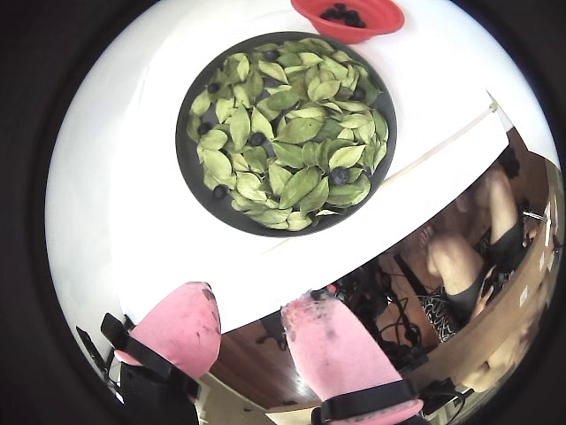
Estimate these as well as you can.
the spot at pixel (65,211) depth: 12.1 cm
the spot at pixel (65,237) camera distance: 12.1 cm
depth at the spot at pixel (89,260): 12.2 cm
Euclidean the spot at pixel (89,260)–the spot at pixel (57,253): 1.2 cm
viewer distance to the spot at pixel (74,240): 12.2 cm
